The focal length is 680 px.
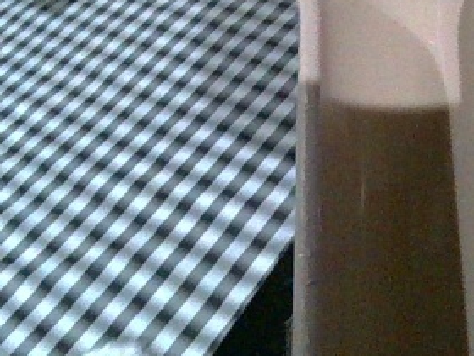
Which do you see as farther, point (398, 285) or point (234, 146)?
point (234, 146)

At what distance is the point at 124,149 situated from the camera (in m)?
0.462

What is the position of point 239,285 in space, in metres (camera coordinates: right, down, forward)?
(0.002, 0.057, 0.370)

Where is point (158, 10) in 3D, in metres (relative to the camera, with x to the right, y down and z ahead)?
(-0.062, -0.134, 0.548)

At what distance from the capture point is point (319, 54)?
0.281 ft

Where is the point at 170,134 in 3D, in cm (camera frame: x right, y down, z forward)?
(-4.3, -2.9, 45.7)

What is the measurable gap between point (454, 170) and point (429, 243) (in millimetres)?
11

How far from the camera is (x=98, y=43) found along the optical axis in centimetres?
54.7

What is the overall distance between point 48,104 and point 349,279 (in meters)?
0.466

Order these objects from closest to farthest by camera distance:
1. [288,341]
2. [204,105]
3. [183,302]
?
[288,341]
[183,302]
[204,105]

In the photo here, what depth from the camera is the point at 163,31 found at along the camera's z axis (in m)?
0.528

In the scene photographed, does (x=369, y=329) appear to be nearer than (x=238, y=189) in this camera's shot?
Yes

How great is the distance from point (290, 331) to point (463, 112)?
3.8cm

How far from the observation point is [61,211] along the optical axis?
44.6 cm

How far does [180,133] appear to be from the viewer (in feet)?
1.493

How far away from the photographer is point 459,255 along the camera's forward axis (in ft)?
0.293

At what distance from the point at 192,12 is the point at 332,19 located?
454 mm

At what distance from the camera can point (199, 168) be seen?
1.411ft

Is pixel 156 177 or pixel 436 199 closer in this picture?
pixel 436 199

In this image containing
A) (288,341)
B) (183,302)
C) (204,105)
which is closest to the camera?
(288,341)

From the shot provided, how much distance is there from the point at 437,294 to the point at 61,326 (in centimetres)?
33.1

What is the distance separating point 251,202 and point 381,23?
0.299 m

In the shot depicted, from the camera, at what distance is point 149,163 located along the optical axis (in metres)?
0.448
